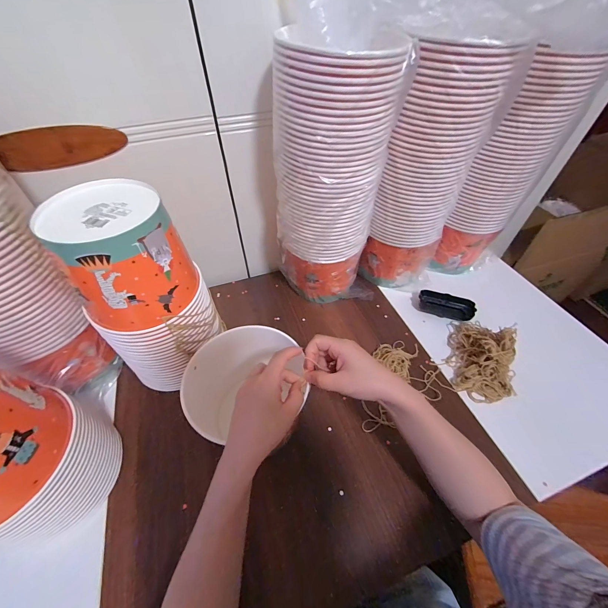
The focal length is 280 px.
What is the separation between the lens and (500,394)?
19.55 inches

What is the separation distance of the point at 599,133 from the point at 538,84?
1737 millimetres

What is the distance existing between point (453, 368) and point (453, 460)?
232 mm

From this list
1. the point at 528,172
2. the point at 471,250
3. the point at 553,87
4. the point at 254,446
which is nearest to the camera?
the point at 254,446

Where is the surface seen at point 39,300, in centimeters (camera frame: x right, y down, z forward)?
(-34.9, -0.5, 37.3)

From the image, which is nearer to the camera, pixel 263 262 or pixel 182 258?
pixel 182 258

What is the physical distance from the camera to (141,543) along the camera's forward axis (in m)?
0.37

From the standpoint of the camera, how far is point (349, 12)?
0.31 meters

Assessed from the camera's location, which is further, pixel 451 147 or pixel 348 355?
pixel 451 147

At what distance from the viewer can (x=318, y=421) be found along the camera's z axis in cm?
46.9

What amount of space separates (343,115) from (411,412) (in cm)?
35.7

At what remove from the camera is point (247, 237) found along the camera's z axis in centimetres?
62.7

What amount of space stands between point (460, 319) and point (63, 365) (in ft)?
2.35

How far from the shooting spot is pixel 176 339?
1.344 ft

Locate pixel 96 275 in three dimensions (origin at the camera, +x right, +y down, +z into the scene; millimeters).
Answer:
(-227, -32, 309)

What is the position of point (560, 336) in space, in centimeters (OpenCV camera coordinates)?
(62.3, 7.7, 69.3)

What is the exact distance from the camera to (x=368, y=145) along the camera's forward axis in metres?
0.37

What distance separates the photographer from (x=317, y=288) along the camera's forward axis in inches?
23.27

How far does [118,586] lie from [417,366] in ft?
1.74

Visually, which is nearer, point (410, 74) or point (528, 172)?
point (410, 74)

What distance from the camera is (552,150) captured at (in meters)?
0.48

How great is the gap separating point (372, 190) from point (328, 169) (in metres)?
0.09

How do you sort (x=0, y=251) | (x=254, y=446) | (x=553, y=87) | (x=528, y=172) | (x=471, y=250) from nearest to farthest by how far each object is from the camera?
(x=254, y=446) → (x=0, y=251) → (x=553, y=87) → (x=528, y=172) → (x=471, y=250)
